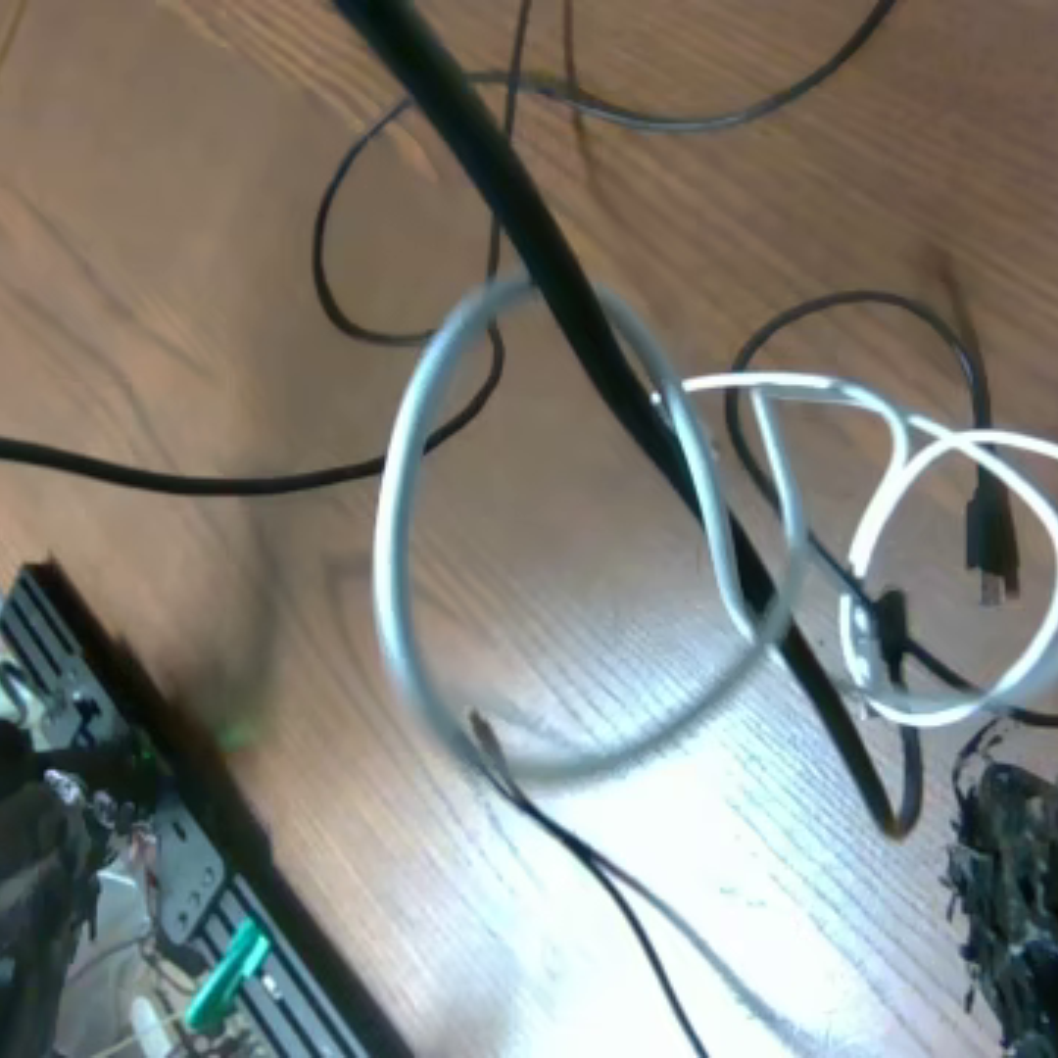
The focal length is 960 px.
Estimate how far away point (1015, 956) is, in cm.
8.0
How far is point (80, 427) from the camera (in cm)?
70.7
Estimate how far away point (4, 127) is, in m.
0.802
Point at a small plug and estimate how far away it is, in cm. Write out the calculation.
Pixel: (988, 509)
Opposite edges: (993, 474), (993, 603)
Apparent span = 603 - 474 = 129 px
Physical span ≈ 5.0 cm
Depth = focal length × physical span / apparent span = 960 × 5.0 / 129 = 37.2 cm
